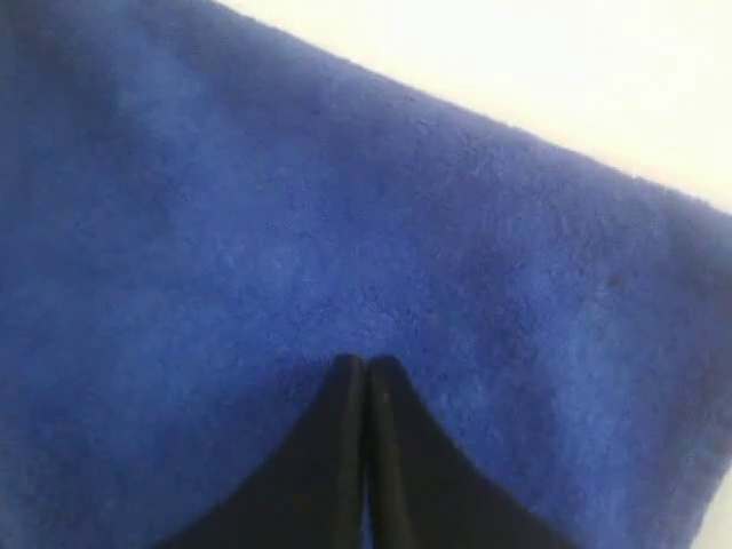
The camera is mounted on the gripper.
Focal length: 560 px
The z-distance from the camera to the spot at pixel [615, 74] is 133 mm.
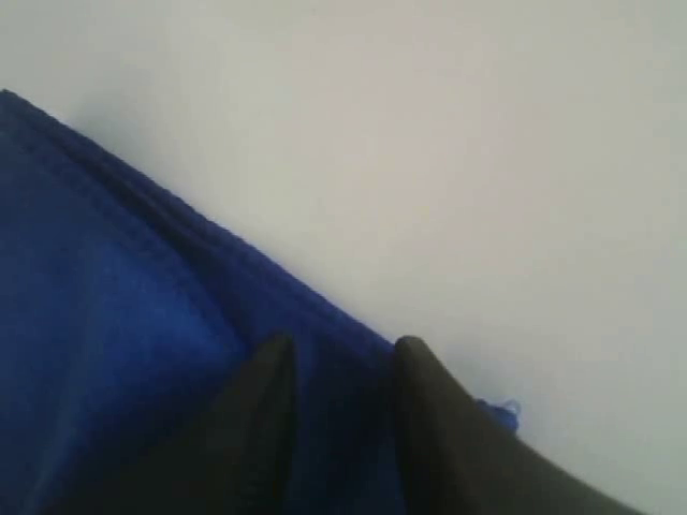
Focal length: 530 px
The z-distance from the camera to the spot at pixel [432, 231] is 140 mm.
